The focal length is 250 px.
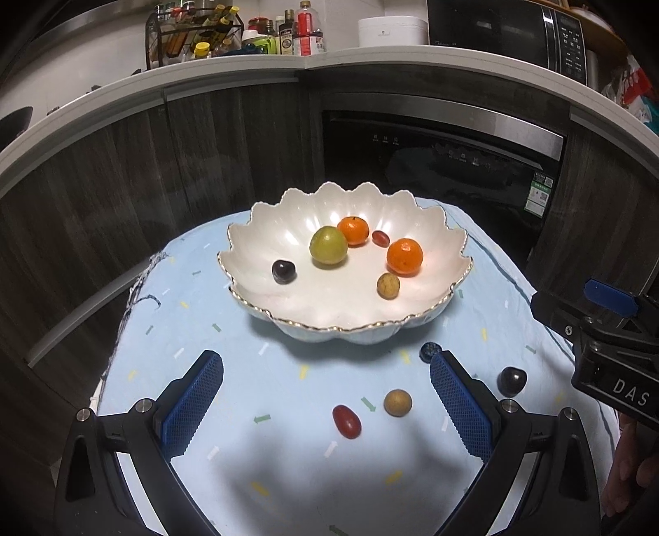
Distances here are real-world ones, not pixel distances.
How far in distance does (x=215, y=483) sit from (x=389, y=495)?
0.134 m

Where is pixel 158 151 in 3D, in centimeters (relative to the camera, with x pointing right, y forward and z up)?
(-33.1, 37.8, 25.9)

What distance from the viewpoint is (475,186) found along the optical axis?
433 millimetres

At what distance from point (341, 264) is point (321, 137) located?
492mm

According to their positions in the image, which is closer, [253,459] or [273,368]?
[253,459]

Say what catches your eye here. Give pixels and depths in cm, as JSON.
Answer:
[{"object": "tan rough-skinned longan-like ball", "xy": [397, 403], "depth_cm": 17.6}, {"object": "small red oval grape tomato", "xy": [346, 421], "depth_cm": 17.2}]

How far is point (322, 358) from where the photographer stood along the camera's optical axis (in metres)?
0.233

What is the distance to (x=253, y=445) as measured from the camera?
0.552 feet

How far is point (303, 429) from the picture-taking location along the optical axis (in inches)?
7.10

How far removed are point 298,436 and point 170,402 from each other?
0.142m

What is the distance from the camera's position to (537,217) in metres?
0.356

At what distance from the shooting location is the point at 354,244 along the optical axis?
13.76 inches

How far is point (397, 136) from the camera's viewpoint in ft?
1.605

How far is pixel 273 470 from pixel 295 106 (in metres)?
0.738

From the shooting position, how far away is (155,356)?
0.228 meters

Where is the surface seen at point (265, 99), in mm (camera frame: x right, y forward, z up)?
(-143, 490, 441)

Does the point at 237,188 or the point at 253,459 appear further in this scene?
the point at 237,188

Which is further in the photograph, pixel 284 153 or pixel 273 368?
pixel 284 153
